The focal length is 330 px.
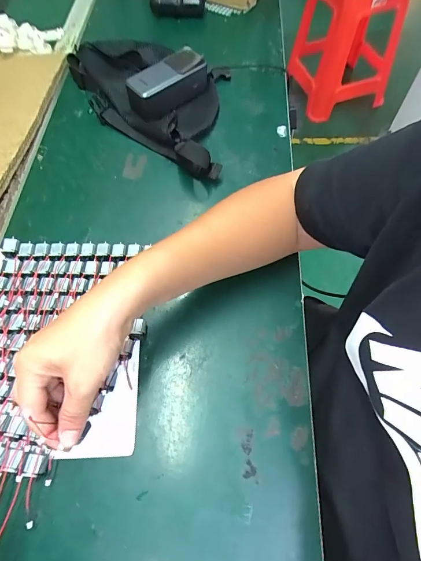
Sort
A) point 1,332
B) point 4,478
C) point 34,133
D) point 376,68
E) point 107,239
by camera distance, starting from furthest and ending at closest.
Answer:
point 376,68, point 34,133, point 107,239, point 1,332, point 4,478

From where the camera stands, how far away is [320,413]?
0.396 meters

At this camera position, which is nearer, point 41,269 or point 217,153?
point 41,269

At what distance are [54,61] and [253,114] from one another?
1.215ft

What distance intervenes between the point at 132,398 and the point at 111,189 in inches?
11.51

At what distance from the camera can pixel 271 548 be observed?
295 mm

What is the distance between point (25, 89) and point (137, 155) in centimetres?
24.5

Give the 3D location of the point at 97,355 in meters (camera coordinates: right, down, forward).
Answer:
(-0.089, 0.059, 0.257)

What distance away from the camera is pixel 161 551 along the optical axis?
0.978 ft

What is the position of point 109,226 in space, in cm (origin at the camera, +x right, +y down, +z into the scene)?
(-13.9, -7.5, 45.1)

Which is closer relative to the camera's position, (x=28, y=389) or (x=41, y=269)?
(x=28, y=389)

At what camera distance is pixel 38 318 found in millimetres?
374

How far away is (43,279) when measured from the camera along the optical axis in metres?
0.397

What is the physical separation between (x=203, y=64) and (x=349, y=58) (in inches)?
71.23

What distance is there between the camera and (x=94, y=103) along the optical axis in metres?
0.517

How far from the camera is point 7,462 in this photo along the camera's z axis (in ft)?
1.018

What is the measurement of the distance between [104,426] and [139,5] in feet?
3.210

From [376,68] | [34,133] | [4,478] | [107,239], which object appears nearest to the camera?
[4,478]

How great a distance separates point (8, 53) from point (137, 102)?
11.87 inches

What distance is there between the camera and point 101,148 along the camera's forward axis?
0.502 m

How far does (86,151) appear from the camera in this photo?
49.9 cm

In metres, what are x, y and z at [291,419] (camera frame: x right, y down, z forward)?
(0.085, 0.145, 0.342)

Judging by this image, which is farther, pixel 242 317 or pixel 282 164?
pixel 282 164
